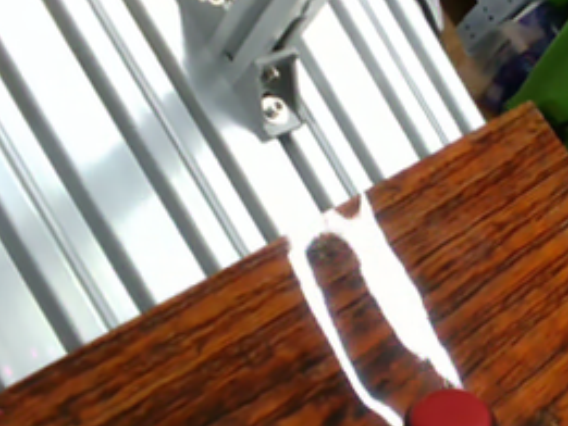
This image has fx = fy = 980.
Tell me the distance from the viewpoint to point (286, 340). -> 535 millimetres
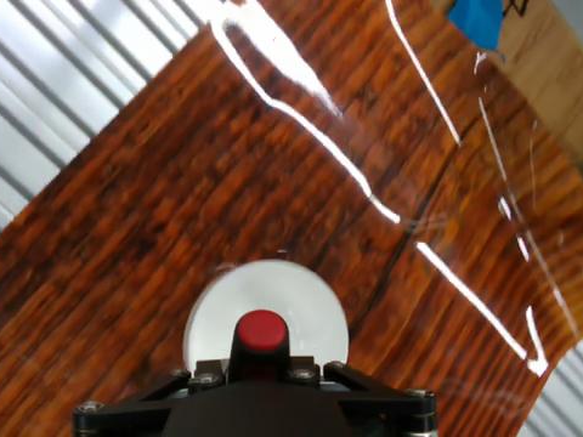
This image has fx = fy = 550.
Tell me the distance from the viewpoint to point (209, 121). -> 554 millimetres
